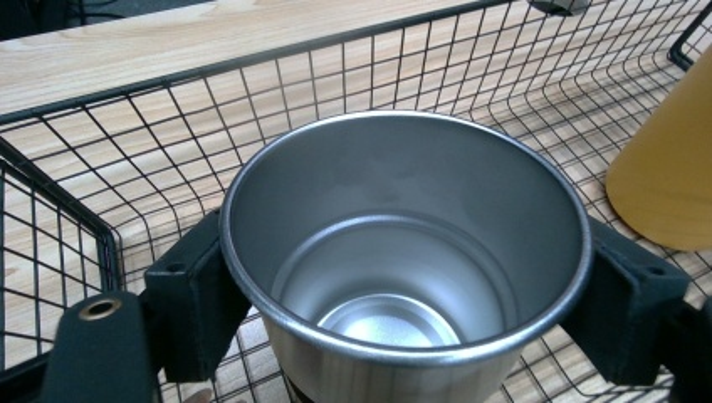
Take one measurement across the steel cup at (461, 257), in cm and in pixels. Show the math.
True size ≈ 6.7 cm
Edges: (224, 257), (591, 257)
Size in pixels = 591 - 224 = 367 px
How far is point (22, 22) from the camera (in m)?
1.02
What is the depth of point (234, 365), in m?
0.14
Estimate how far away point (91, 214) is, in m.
0.15
